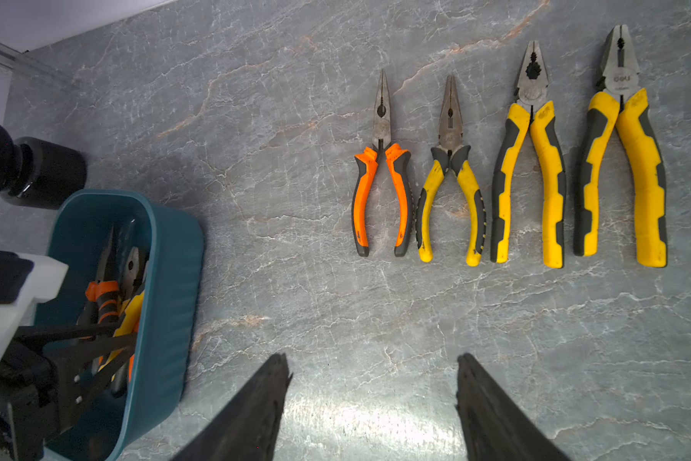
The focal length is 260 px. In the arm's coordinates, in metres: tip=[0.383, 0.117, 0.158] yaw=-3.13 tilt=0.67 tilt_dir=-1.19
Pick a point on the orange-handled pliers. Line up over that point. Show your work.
Orange-handled pliers: pixel (398, 156)
Where the gripper would land: (414, 310)
Error right in the image ≈ -0.010 m
Error up in the image ≈ 0.129 m
Image right, in the arm's axes = (cos(yaw), sin(yaw)) = (cos(-3.13), sin(-3.13)) = (-1.000, -0.012)
Image up, in the arm's axes = (-sin(yaw), cos(yaw)) = (0.012, -1.000)
Move = error right × image right + error up × image up = -0.010 × (-1.000, -0.012) + 0.129 × (0.012, -1.000) = (0.012, -0.129) m
Goal = tip + move = (0.383, 0.117) + (0.012, -0.129) = (0.395, -0.012) m
Distance to move = √(0.012² + (-0.129)²) = 0.130 m
Already lined up (within 0.02 m)? 0.130 ≥ 0.02, so no
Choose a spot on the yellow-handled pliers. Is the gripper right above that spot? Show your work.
Yellow-handled pliers: pixel (531, 114)
Where the gripper would land: (414, 310)
Error right in the image ≈ 0.102 m
Error up in the image ≈ 0.156 m
Image right, in the arm's axes = (cos(yaw), sin(yaw)) = (cos(-3.13), sin(-3.13)) = (-1.000, -0.012)
Image up, in the arm's axes = (-sin(yaw), cos(yaw)) = (0.012, -1.000)
Move = error right × image right + error up × image up = 0.102 × (-1.000, -0.012) + 0.156 × (0.012, -1.000) = (-0.100, -0.157) m
Goal = tip + move = (0.383, 0.117) + (-0.100, -0.157) = (0.283, -0.040) m
Distance to move = √((-0.100)² + (-0.157)²) = 0.186 m
Lined up (within 0.02 m)? 0.186 ≥ 0.02, so no
